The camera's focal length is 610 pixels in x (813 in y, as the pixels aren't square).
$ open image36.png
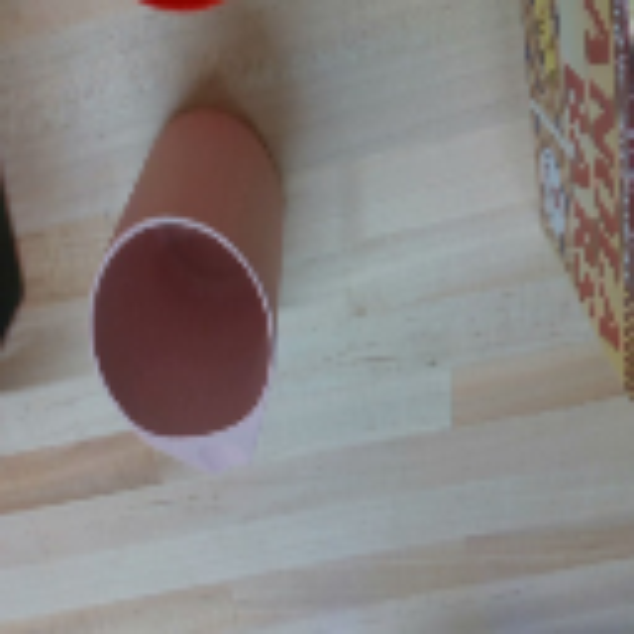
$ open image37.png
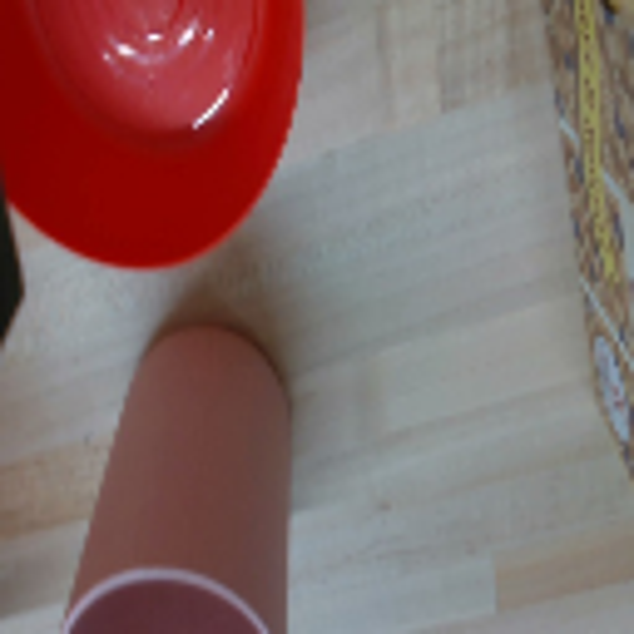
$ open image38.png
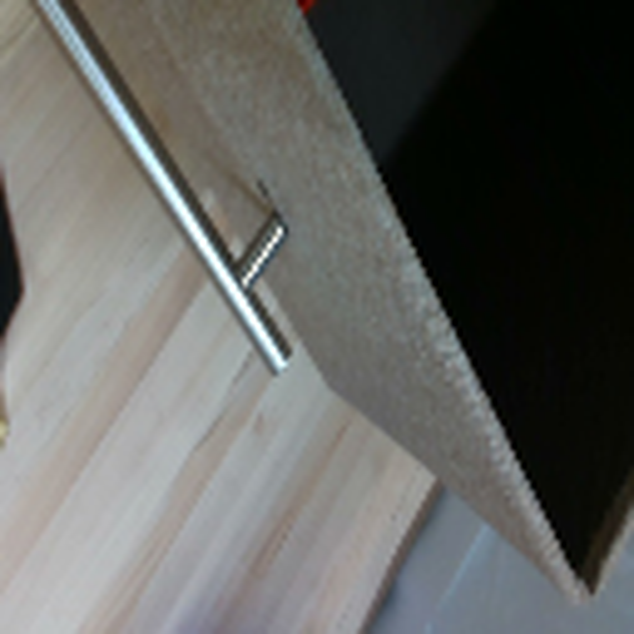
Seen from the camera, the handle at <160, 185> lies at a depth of 23 cm.
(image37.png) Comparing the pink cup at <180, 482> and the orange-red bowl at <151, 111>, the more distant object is the orange-red bowl.
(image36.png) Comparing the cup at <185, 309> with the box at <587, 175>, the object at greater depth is the cup.
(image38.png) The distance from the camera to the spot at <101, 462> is 53 cm.
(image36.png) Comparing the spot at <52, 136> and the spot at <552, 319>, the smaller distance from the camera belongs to the spot at <52, 136>.
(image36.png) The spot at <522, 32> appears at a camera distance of 29 cm.
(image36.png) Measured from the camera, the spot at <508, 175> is 32 cm away.
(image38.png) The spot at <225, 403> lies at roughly 58 cm from the camera.
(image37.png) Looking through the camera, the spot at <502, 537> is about 30 cm away.
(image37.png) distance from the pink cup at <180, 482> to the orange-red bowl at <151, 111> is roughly 10 cm
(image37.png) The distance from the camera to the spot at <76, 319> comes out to 25 cm.
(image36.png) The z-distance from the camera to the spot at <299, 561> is 41 cm.
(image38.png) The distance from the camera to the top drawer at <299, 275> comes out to 28 cm.
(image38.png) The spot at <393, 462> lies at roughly 68 cm from the camera.
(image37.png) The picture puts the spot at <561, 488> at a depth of 29 cm.
